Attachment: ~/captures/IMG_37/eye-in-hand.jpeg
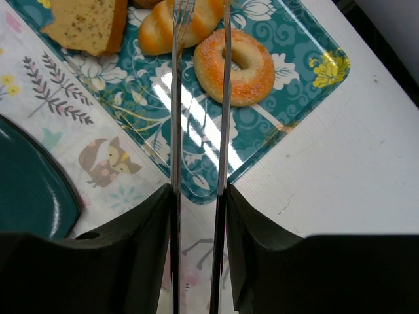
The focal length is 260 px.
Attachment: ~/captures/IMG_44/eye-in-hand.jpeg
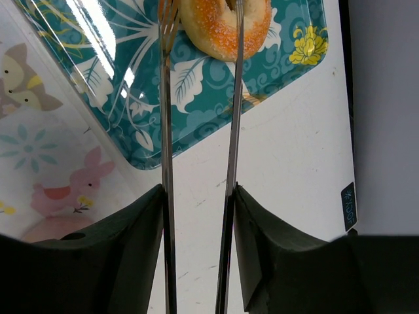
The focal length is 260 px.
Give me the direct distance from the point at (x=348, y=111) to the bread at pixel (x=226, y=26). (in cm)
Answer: 26.3cm
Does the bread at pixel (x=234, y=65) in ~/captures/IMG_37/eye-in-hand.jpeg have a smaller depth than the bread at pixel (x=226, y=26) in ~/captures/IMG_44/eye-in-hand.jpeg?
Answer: nope
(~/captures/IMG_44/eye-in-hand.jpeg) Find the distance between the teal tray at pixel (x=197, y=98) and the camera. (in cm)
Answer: 25.7cm
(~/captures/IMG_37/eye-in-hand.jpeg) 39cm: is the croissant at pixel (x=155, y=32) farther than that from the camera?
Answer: nope
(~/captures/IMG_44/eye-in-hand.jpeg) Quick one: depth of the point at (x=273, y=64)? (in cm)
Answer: 28.7cm
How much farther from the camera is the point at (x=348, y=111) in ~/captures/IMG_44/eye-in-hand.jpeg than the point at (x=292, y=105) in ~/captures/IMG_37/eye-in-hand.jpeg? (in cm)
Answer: 5.9cm
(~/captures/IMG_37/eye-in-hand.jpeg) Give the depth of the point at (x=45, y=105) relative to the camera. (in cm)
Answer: 30.7cm
